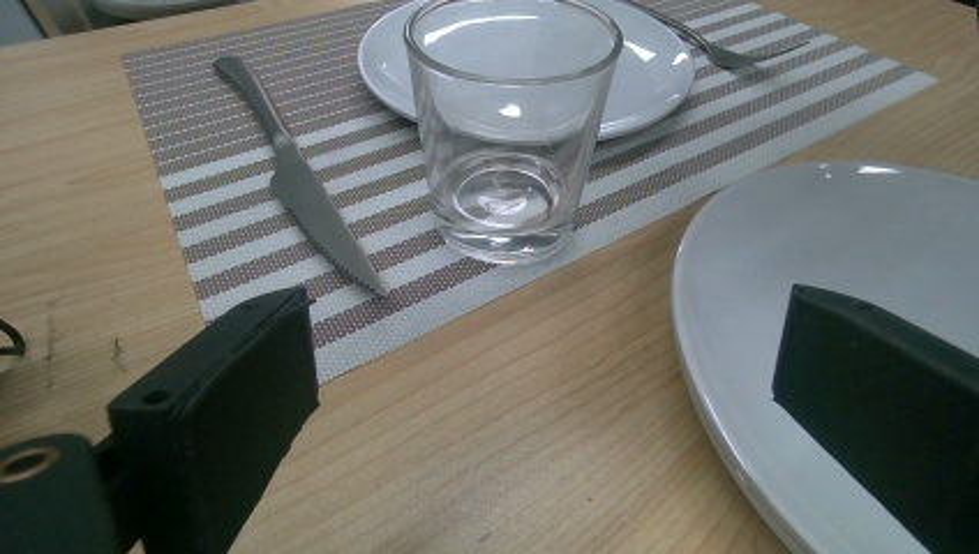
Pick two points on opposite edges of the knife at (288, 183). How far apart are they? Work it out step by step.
True size: about 2.1 cm
Endpoints: (274, 193), (311, 170)
Apparent size = sqrt((311 - 274)^2 + (193 - 170)^2) = 44 px
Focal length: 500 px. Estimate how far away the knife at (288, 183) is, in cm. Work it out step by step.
Depth = focal length * true size / apparent size = 500 * 2.1 / 44 = 23.9 cm
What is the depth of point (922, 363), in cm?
6.9
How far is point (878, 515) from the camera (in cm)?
14.6
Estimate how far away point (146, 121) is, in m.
0.28
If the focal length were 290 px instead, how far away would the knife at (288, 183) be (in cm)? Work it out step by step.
Depth = focal length * true size / apparent size = 290 * 2.1 / 44 = 13.8 cm
